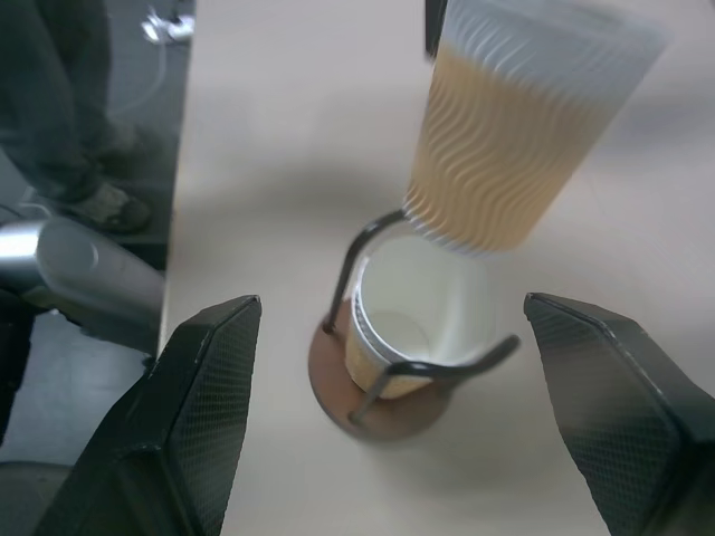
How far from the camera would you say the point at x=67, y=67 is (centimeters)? Depth: 87 cm.
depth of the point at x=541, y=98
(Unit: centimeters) About 12 cm.
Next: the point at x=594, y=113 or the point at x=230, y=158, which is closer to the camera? The point at x=594, y=113, I think.
